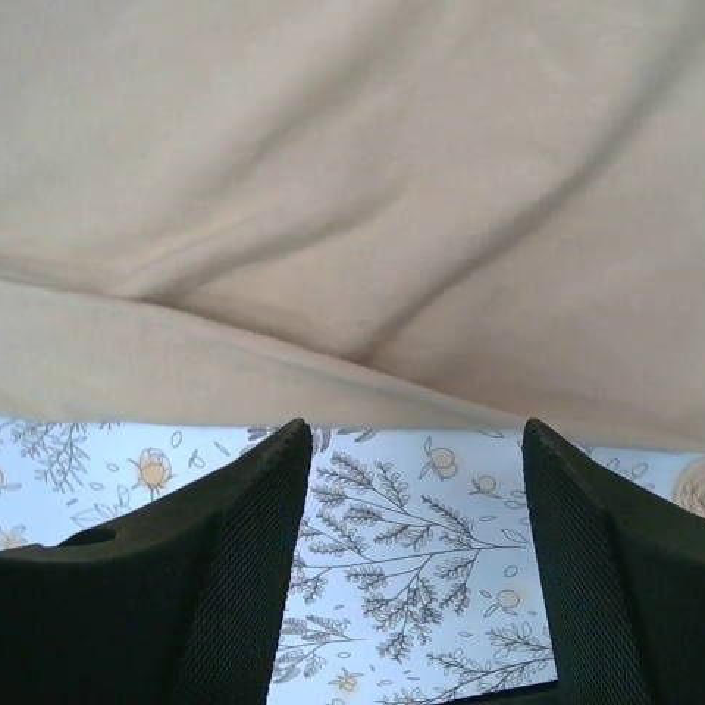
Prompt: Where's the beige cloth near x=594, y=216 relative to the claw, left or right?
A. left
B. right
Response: B.

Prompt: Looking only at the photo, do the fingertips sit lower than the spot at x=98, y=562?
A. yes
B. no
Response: B.

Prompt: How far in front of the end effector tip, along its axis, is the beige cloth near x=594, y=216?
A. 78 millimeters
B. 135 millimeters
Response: A.

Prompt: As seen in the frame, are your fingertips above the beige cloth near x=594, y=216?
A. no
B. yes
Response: A.

